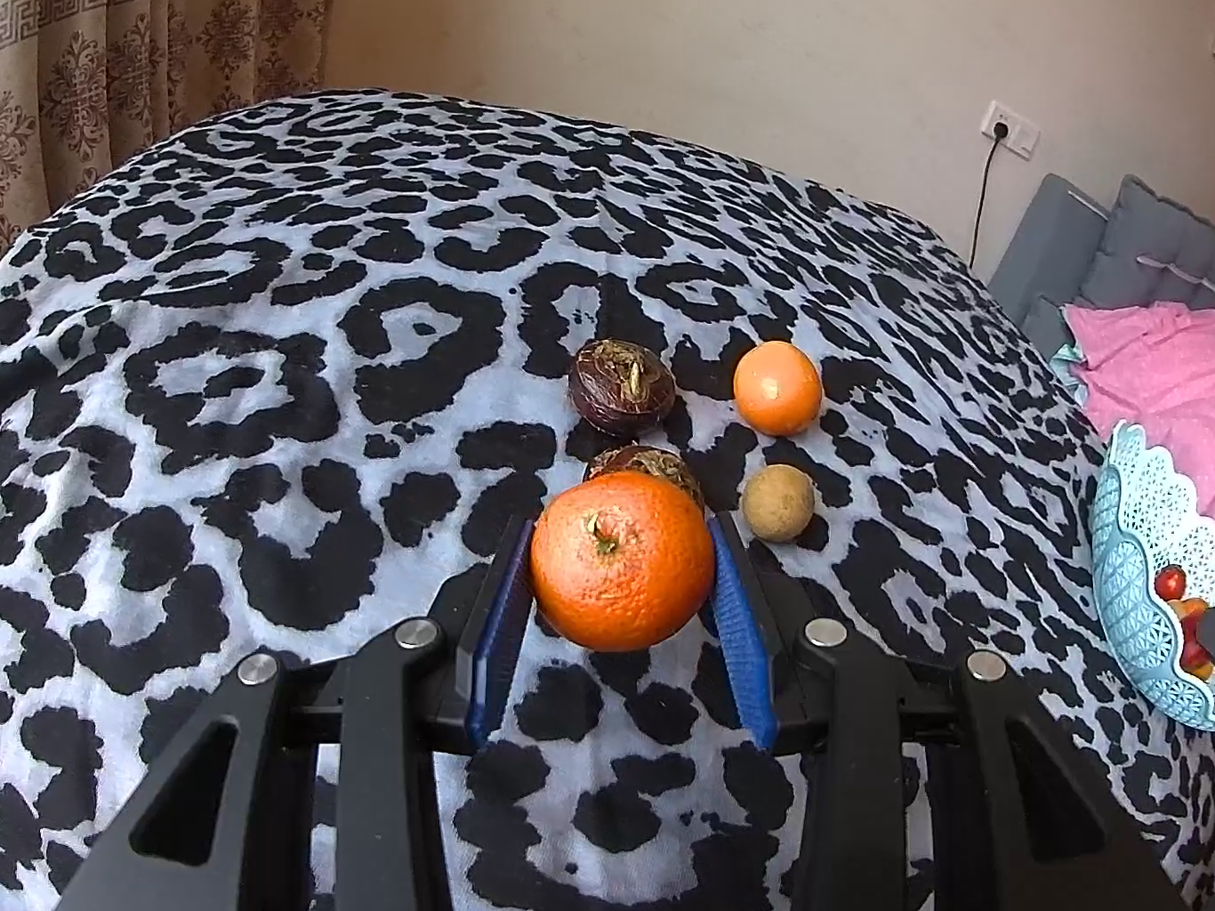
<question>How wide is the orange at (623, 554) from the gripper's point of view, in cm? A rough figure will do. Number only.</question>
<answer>4</answer>
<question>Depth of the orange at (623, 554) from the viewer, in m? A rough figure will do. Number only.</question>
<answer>0.10</answer>
